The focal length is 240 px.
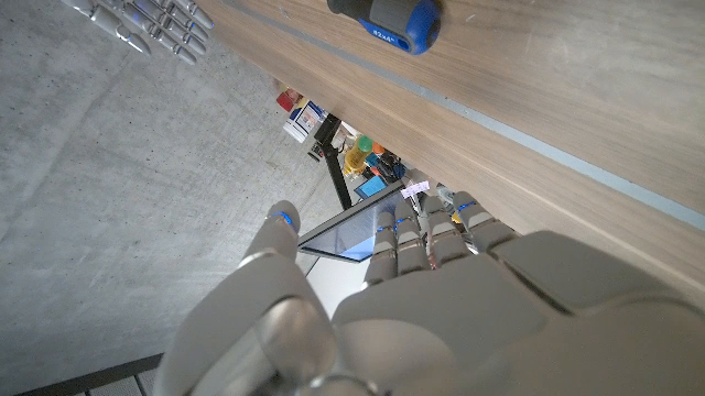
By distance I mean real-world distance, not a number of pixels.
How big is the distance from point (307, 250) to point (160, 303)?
1.065 m

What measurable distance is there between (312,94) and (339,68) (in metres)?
0.253

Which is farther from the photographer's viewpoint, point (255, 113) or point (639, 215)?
point (255, 113)

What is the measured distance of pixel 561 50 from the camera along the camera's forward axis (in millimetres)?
152

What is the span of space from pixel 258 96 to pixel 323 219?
1.138m

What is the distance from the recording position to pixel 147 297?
1199mm

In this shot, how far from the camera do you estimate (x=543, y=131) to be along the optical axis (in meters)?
0.215

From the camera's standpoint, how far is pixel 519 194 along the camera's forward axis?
1.088 feet

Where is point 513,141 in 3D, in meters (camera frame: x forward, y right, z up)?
(0.250, 0.164, 0.065)

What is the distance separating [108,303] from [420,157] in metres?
1.414

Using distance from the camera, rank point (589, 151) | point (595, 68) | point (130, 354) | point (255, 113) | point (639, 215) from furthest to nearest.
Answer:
point (130, 354) → point (255, 113) → point (639, 215) → point (589, 151) → point (595, 68)

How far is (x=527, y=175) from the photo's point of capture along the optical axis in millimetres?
286

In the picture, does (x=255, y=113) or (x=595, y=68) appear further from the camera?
(x=255, y=113)

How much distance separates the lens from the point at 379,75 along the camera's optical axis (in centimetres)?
32.3

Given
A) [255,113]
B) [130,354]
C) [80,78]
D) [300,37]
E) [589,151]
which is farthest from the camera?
[130,354]

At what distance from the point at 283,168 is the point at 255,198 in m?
0.223

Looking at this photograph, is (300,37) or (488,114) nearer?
(488,114)

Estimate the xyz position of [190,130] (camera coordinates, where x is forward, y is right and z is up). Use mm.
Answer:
(943, -632, 284)

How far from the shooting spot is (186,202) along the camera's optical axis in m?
1.086

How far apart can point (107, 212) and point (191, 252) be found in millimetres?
418

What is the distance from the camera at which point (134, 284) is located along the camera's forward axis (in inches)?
43.69

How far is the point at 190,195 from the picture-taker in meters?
1.077

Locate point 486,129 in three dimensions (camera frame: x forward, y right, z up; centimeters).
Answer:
(26.6, 14.4, 8.1)
